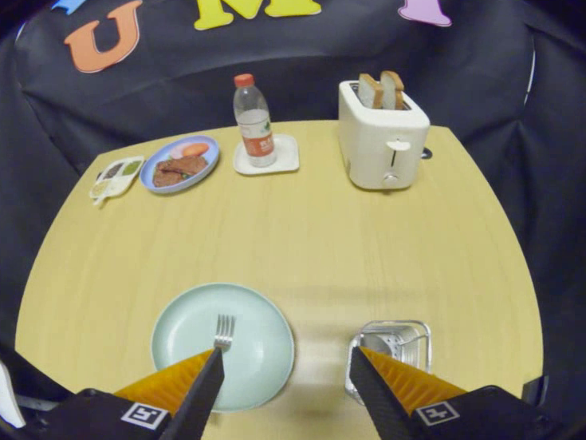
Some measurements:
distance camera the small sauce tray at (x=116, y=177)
55.4cm
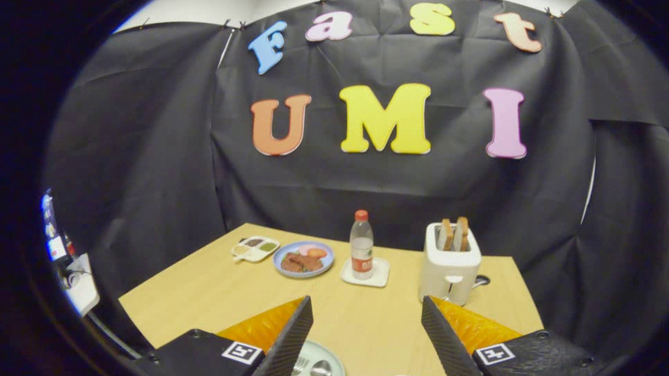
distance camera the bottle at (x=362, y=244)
55.1cm
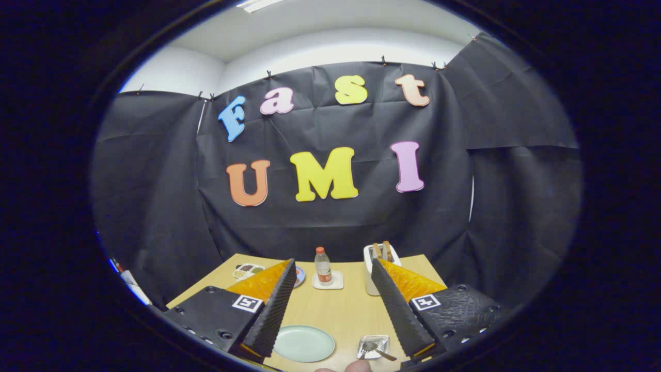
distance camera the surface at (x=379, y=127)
82.2cm
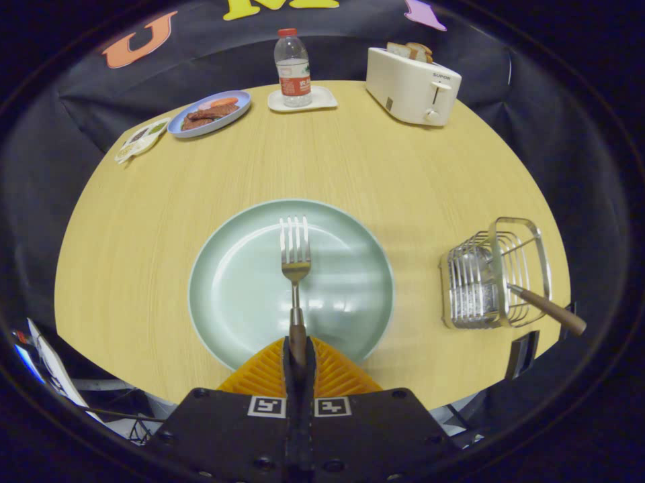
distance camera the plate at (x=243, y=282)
20.5cm
